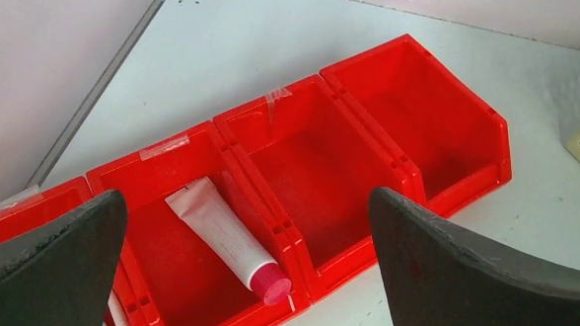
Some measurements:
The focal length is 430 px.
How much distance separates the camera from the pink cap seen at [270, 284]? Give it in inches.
approximately 12.6 in
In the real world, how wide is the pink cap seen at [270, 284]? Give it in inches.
approximately 1.3 in
